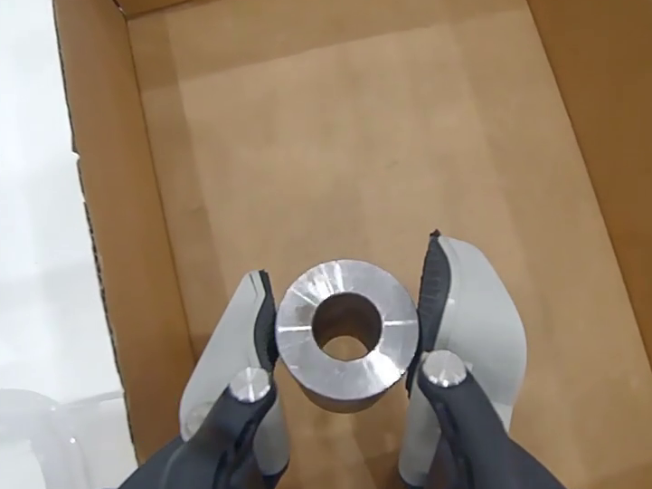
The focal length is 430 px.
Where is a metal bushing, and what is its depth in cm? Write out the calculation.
Pixel: (299, 334)
Edges: (301, 275), (393, 386)
Apparent span = √((393 − 301)² + (386 − 275)²) = 144 px
True span ≈ 3.7 cm
Depth = focal length × true span ÷ apparent span = 430 × 3.7 ÷ 144 = 11.0 cm
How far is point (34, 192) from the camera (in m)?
0.198
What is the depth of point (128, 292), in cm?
14.2
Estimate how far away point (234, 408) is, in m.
0.084
